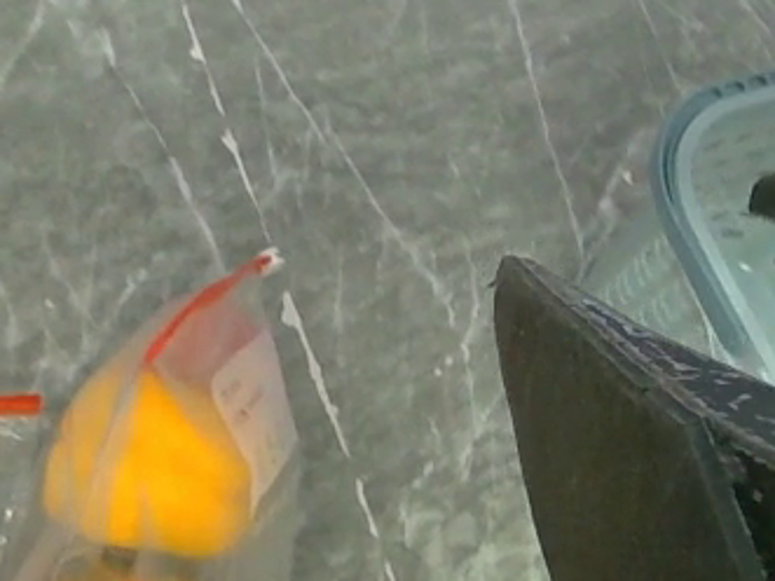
> How far away from the viewer does the yellow toy bell pepper sit, in millimetres? Return JSON.
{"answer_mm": 353}
> How far should the jaws open to grab the yellow toy bell pepper, in millimetres? Return JSON.
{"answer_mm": 85}
